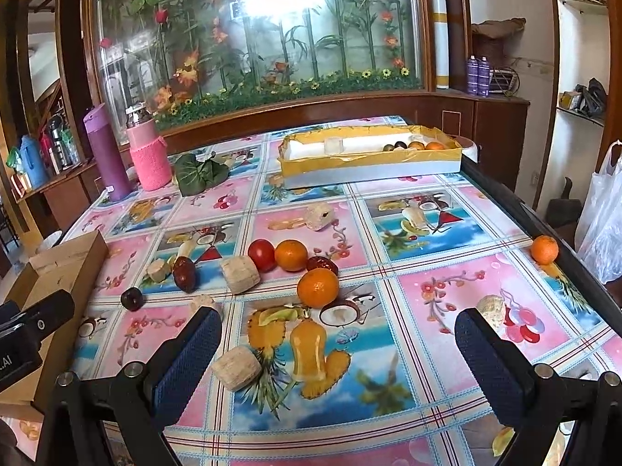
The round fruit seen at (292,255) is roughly 33 millimetres across.
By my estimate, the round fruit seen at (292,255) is 269 millimetres from the camera.
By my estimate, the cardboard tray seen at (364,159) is 406 millimetres from the camera.
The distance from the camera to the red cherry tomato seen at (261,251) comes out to 274 millimetres.
